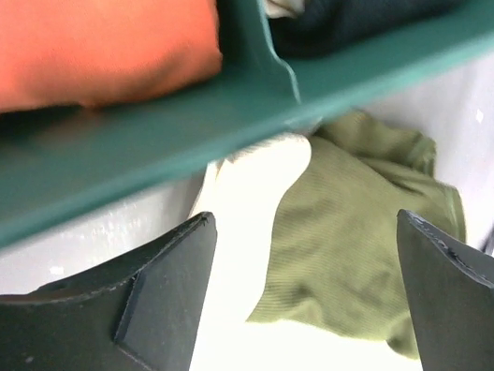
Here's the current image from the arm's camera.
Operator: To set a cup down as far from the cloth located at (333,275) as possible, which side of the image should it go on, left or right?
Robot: left
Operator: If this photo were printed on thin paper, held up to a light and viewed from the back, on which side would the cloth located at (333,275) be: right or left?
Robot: left
